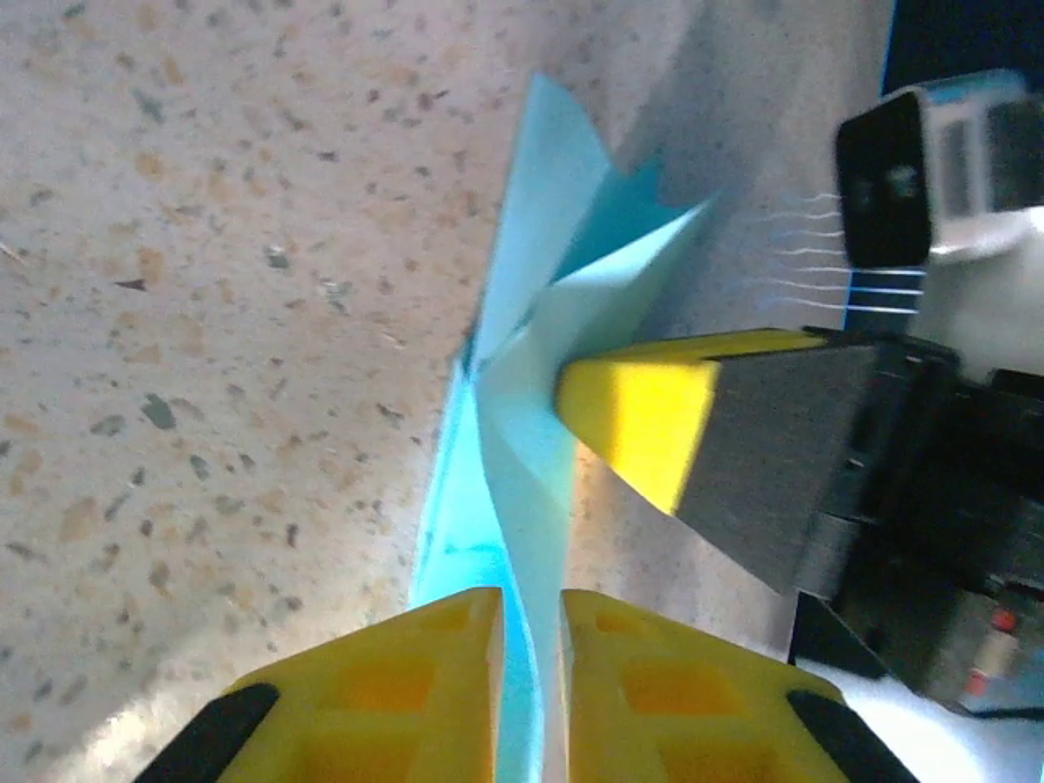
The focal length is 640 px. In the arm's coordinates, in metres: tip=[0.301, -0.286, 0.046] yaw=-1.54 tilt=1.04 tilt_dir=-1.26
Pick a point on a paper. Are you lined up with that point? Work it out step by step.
Paper: pixel (589, 248)
Where the gripper would land if lowered straight down: (359, 560)
Offset right in the image: about 0.079 m
Offset up in the image: about 0.053 m
Image right, in the arm's axes = (cos(yaw), sin(yaw)) = (cos(-1.54), sin(-1.54)) = (0.031, -1.000)
Image up, in the arm's axes = (-sin(yaw), cos(yaw)) = (1.000, 0.031)
Move = offset right * image right + offset up * image up = 0.079 * (0.031, -1.000) + 0.053 * (1.000, 0.031) = (0.055, -0.077) m
Target = tip + move = (0.301, -0.286) + (0.055, -0.077) = (0.356, -0.363) m
Distance to move = sqrt(0.055^2 + (-0.077)^2) = 0.095 m
Lined up (within 0.02 m)? 0.095 >= 0.02, so no
